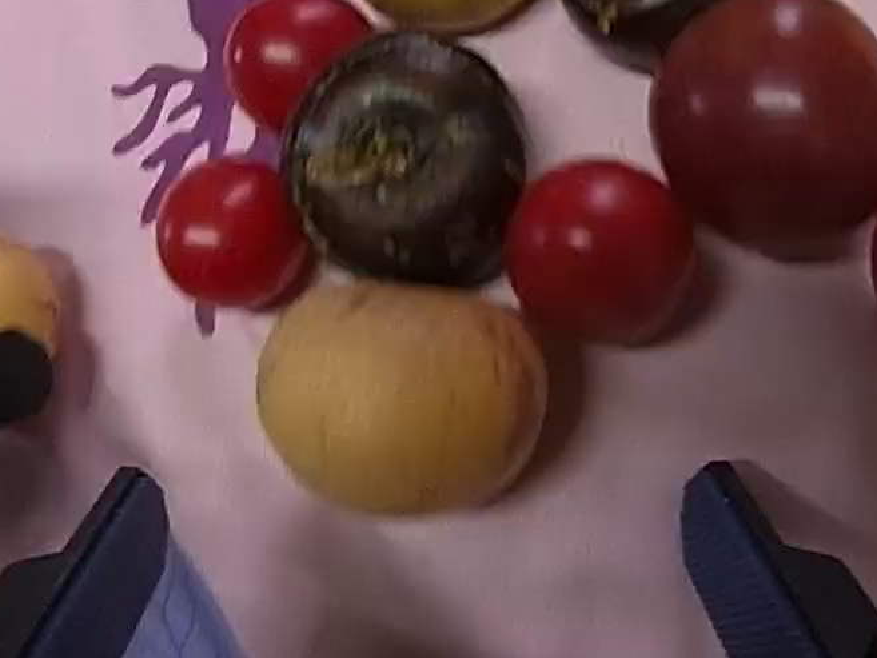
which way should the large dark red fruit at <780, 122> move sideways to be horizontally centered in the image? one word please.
left
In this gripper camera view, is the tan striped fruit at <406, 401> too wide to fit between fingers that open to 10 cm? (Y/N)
N
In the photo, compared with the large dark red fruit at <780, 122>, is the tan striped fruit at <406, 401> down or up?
down
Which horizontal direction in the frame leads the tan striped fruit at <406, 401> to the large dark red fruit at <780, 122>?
right
